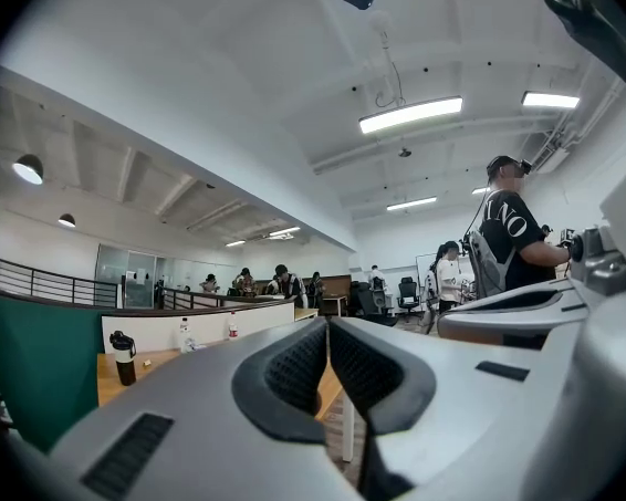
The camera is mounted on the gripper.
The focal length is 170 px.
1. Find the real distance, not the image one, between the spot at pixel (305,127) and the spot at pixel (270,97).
Roughly 0.73 m
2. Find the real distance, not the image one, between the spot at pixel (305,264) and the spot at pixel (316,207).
Roughly 2.80 m
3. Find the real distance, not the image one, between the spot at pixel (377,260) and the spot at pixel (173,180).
Roughly 5.79 m
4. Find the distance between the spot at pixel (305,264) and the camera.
Roughly 5.48 m
